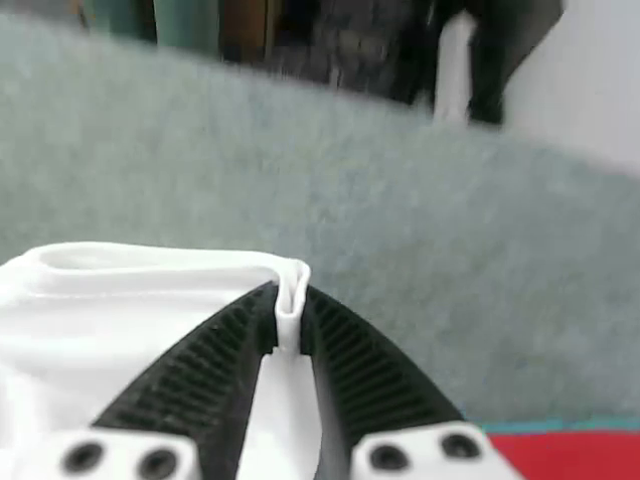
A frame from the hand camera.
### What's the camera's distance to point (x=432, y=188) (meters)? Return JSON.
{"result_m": 0.329}

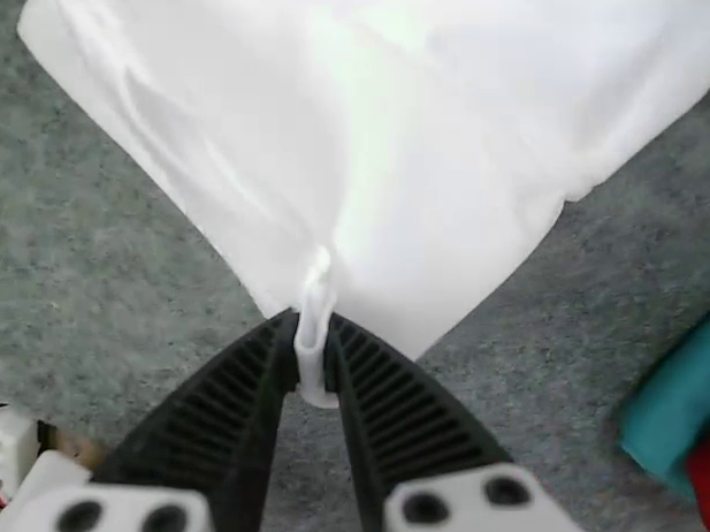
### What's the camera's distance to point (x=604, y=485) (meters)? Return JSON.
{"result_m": 0.212}

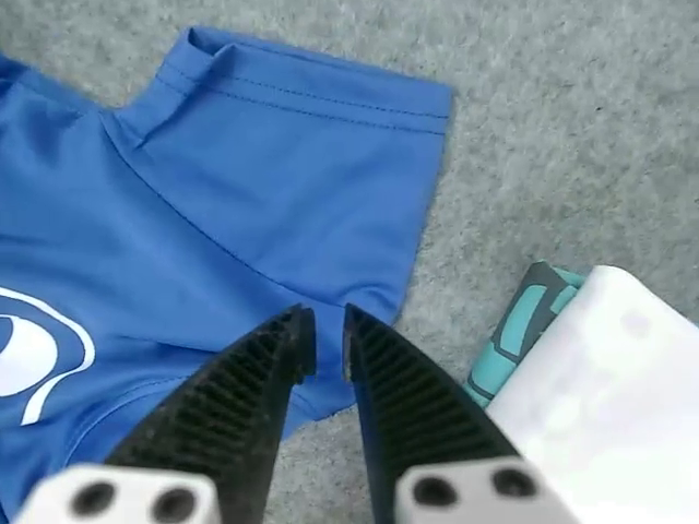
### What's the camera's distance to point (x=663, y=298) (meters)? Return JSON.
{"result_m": 0.225}

